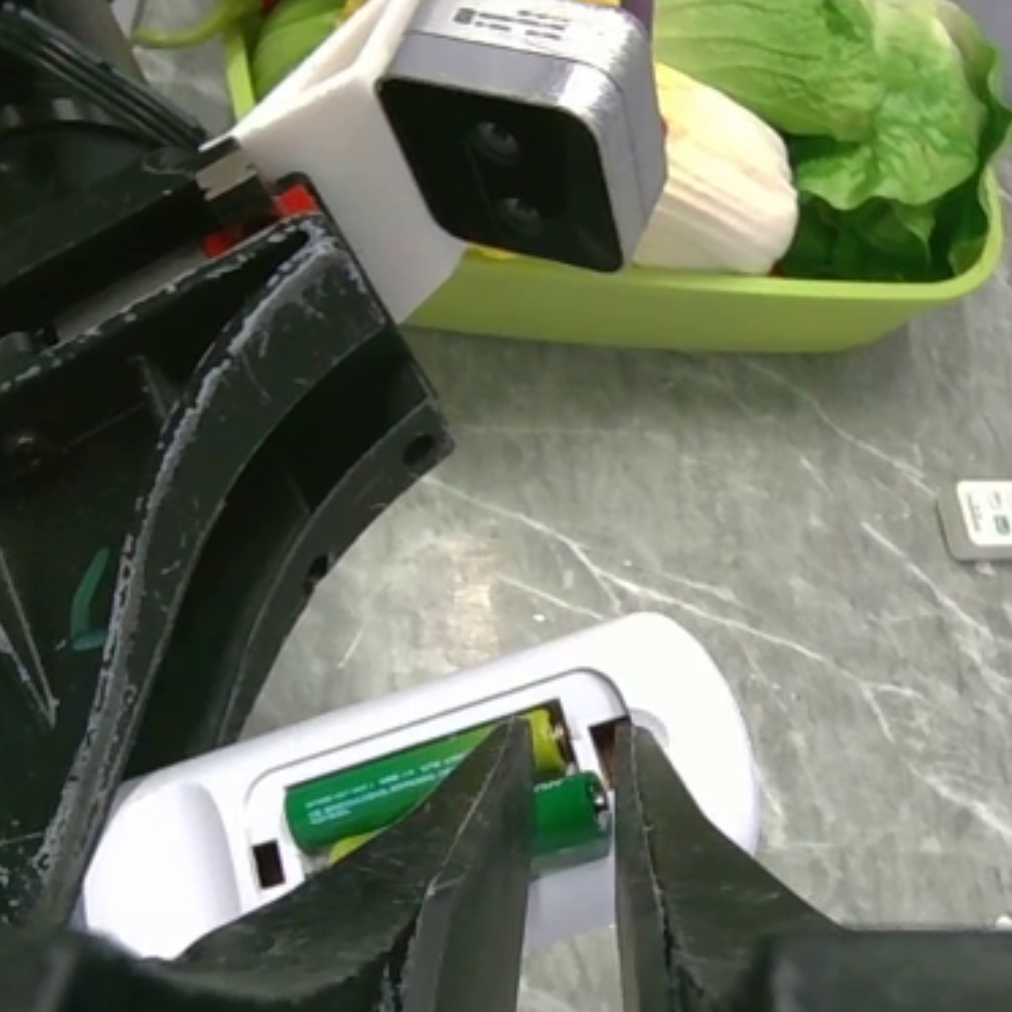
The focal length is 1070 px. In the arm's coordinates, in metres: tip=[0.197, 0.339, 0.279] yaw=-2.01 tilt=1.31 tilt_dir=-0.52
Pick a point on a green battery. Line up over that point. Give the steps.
Green battery: pixel (355, 803)
Spot straight below the gripper: (557, 768)
Gap right in the picture ≈ -0.027 m
Gap up in the picture ≈ -0.004 m
Picture right, in the arm's axes = (cos(yaw), sin(yaw)) = (cos(-2.01), sin(-2.01)) = (-0.425, -0.905)
Picture up, in the arm's axes = (-sin(yaw), cos(yaw)) = (0.905, -0.425)
Move = gap right × picture right + gap up × picture up = -0.027 × (-0.425, -0.905) + (-0.004) × (0.905, -0.425) = (0.008, 0.026) m
New position = tip + move = (0.197, 0.339) + (0.008, 0.026) = (0.205, 0.365) m
Length of the move = √(0.008² + 0.026²) = 0.027 m
Already lined up (within 0.02 m)? 0.027 ≥ 0.02, so no
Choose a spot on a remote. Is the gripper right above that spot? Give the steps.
Remote: pixel (997, 518)
Spot straight below the gripper: (557, 768)
Gap right in the picture ≈ 0.276 m
Gap up in the picture ≈ 0.218 m
Picture right, in the arm's axes = (cos(yaw), sin(yaw)) = (cos(-2.01), sin(-2.01)) = (-0.425, -0.905)
Picture up, in the arm's axes = (-sin(yaw), cos(yaw)) = (0.905, -0.425)
Move = gap right × picture right + gap up × picture up = 0.276 × (-0.425, -0.905) + 0.218 × (0.905, -0.425) = (0.080, -0.342) m
New position = tip + move = (0.197, 0.339) + (0.080, -0.342) = (0.277, -0.003) m
Length of the move = √(0.080² + (-0.342)²) = 0.351 m
Lined up (within 0.02 m)? 0.351 ≥ 0.02, so no
